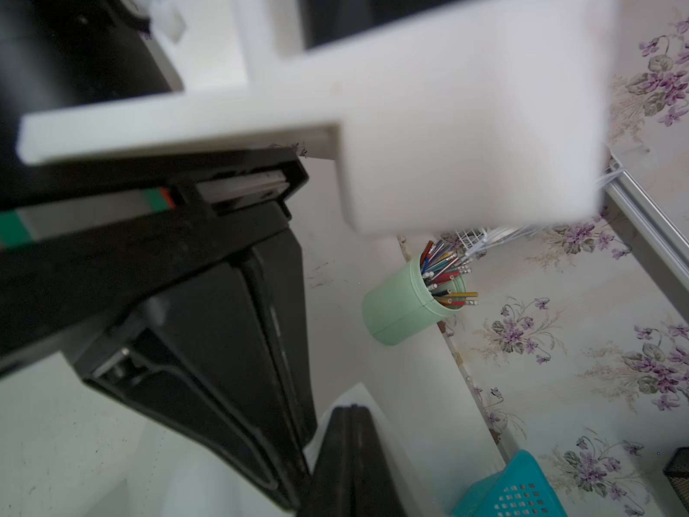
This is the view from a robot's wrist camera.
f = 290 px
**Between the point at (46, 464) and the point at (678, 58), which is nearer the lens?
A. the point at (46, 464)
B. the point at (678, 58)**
A. the point at (46, 464)

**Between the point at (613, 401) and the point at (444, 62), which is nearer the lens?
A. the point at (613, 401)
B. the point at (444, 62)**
B. the point at (444, 62)

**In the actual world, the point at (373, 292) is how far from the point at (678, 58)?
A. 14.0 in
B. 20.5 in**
B. 20.5 in

